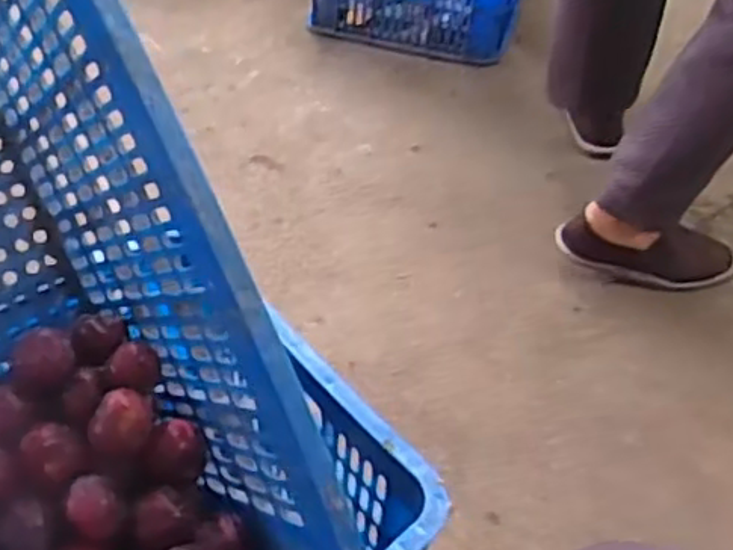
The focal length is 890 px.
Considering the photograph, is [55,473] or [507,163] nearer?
[55,473]

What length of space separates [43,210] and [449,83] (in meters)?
0.94

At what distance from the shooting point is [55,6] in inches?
20.51

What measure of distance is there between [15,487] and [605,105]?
3.234ft

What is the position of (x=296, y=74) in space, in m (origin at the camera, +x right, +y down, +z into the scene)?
(-0.124, -0.349, 1.522)

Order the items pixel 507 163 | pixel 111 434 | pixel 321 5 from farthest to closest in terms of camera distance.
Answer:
pixel 321 5 → pixel 507 163 → pixel 111 434

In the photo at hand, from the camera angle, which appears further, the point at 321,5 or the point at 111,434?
the point at 321,5

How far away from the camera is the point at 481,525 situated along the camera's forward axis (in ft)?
3.32

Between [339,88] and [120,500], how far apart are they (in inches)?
40.37

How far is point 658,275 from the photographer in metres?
1.24

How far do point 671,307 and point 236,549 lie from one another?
0.77 meters

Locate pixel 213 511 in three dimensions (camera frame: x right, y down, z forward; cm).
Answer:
(-11.7, 17.7, 67.1)

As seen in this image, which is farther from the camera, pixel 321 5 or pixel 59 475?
pixel 321 5

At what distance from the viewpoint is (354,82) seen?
152.4 centimetres

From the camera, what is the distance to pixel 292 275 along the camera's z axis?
1.23 meters

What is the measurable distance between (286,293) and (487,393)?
0.30 meters

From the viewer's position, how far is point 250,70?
1.51 meters

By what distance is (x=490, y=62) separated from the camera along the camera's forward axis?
5.077 ft

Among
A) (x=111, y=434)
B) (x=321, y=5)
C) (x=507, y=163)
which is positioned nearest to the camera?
(x=111, y=434)

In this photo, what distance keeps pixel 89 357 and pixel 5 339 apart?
0.335ft

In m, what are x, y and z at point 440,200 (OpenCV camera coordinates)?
(0.109, -0.117, 1.390)

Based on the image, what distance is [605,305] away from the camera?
4.009 feet

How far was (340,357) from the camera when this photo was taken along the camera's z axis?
1.17m
